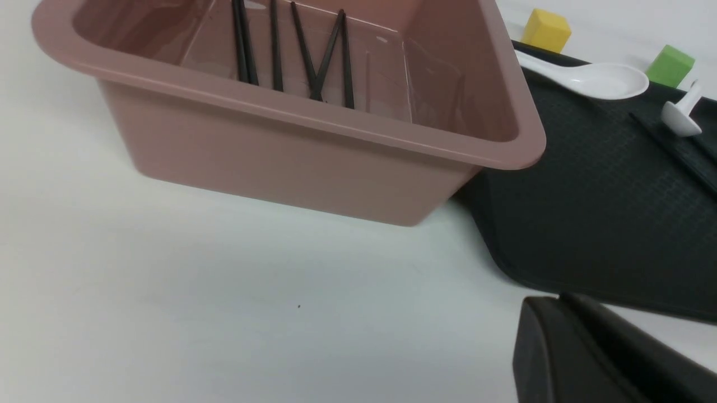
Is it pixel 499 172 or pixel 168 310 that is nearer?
pixel 168 310

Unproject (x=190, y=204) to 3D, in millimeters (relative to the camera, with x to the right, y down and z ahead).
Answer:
(-89, -2, 263)

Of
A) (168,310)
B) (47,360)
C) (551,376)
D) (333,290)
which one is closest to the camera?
(551,376)

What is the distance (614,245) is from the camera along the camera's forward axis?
13.12 inches

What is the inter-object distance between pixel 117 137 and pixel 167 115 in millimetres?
83

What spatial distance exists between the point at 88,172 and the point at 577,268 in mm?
279

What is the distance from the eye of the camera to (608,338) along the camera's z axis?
0.096 meters

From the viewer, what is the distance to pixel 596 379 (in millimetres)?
86

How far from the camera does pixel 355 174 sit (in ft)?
0.812

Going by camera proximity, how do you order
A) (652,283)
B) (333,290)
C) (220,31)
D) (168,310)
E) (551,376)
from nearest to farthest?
(551,376), (168,310), (333,290), (652,283), (220,31)

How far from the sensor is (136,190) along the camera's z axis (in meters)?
0.260

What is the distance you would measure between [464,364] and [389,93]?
21.7 centimetres

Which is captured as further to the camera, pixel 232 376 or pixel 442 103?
pixel 442 103

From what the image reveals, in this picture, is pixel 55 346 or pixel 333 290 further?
pixel 333 290

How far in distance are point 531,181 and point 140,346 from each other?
26.7cm

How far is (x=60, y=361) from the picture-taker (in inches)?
7.70

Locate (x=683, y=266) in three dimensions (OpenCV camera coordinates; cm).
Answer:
(21.5, 3.9, 33.9)

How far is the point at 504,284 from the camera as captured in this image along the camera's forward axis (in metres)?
0.290

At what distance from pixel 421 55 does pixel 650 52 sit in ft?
1.246

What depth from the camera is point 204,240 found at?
251 mm

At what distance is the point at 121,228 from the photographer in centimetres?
24.2

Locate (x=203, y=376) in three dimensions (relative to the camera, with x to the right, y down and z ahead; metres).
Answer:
(-0.064, 0.069, 0.207)

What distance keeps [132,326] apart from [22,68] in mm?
184
